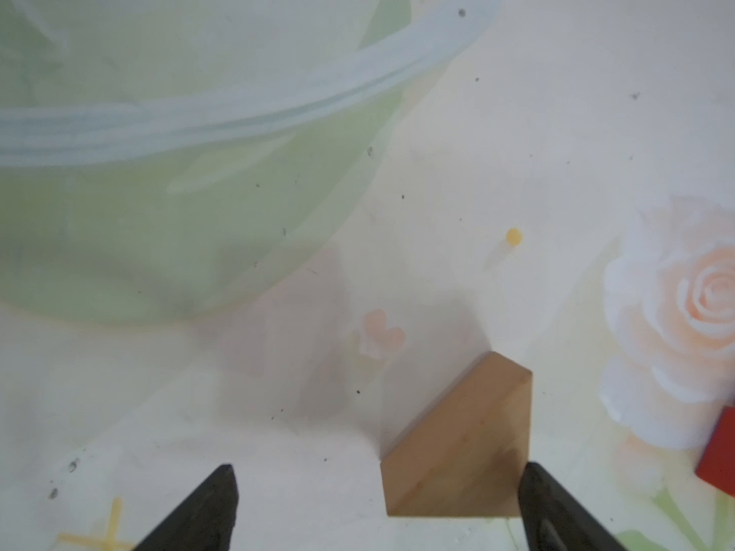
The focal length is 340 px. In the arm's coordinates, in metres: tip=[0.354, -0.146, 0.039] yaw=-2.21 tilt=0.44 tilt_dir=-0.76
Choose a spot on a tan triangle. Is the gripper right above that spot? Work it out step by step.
Tan triangle: at (458, 450)
Going straight down, the gripper lands at: (378, 436)
Offset right in the picture ≈ 0.022 m
Offset up in the picture ≈ 0.007 m (as if seen from straight overhead; perspective puts the point's pixel below the landing spot)
Picture right, in the arm's axes = (cos(yaw), sin(yaw)) = (cos(-2.21), sin(-2.21)) = (-0.597, -0.803)
Picture up, in the arm's axes = (-sin(yaw), cos(yaw)) = (0.803, -0.597)
Move = offset right * picture right + offset up * picture up = 0.022 * (-0.597, -0.803) + 0.007 * (0.803, -0.597) = (-0.008, -0.022) m
Goal = tip + move = (0.354, -0.146) + (-0.008, -0.022) = (0.346, -0.168) m
Length of the move = sqrt((-0.008)^2 + (-0.022)^2) = 0.023 m
Lined up (within 0.02 m)? 0.023 >= 0.02, so no
